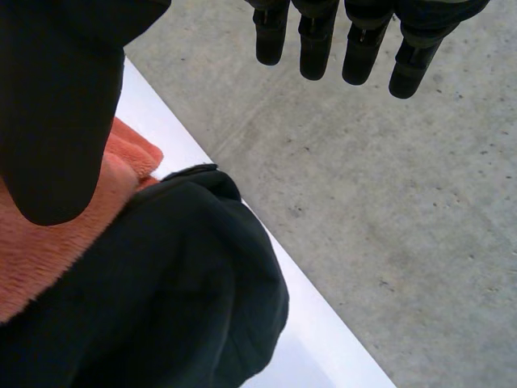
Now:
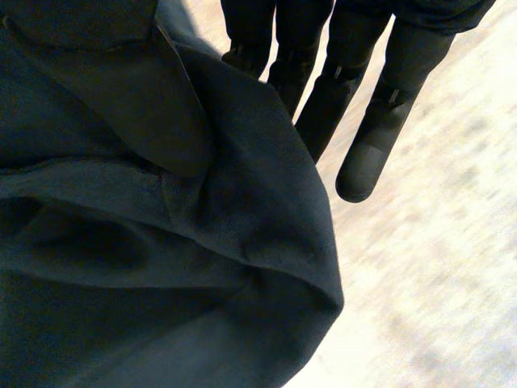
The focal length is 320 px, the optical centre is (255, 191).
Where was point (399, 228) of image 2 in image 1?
[371, 142]
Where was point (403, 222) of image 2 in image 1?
[374, 136]
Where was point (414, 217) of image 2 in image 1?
[384, 130]
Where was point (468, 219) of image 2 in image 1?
[436, 125]
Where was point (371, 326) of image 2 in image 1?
[351, 234]
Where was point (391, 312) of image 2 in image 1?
[367, 220]
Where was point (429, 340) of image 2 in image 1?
[402, 240]
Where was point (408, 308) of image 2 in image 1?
[382, 214]
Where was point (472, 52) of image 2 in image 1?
out of view
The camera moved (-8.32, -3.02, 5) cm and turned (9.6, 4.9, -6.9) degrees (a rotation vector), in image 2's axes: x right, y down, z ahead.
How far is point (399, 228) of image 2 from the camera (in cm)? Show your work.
Match in image 1: (371, 142)
Lens distortion: small
With the camera's turn undone = (371, 142) rotated by (-9.6, -4.9, 6.9) degrees = (342, 209)
Shift in x = 342 - 399 = -57 px
Pixels from centre = 342 - 255 = 87 px
Depth = (focal length * move right - pixels from centre * move ahead) / shift = (320 * (-8.32) - 87 * 5) / (-57) = (-2662.4 - 435) / (-57) = -3097.4 / (-57) = 54.3 cm
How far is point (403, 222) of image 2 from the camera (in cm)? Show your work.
Match in image 1: (374, 136)
Lens distortion: small
With the camera's turn undone = (374, 136) rotated by (-9.6, -4.9, 6.9) degrees = (345, 203)
Shift in x = 345 - 403 = -58 px
Pixels from centre = 345 - 255 = 90 px
Depth = (focal length * move right - pixels from centre * move ahead) / shift = (320 * (-8.32) - 90 * 5) / (-58) = (-2662.4 - 450) / (-58) = -3112.4 / (-58) = 53.7 cm
